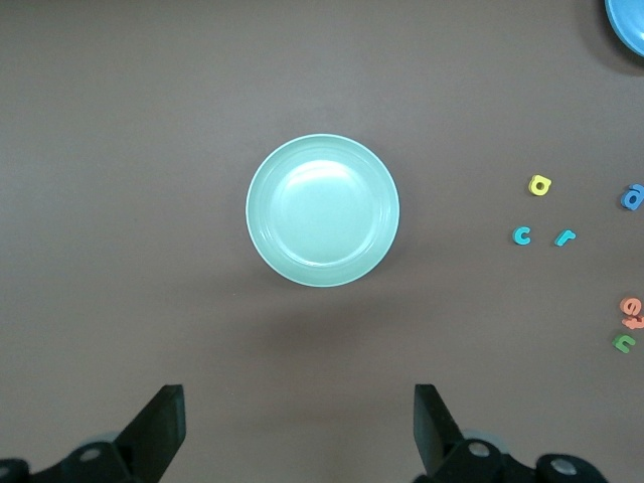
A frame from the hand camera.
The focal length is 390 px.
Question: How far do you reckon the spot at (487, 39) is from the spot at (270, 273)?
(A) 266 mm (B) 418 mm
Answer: B

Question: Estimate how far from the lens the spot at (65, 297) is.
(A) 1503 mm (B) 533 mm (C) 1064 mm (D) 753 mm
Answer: B

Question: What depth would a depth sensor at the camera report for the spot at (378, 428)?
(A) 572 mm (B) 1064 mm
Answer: A

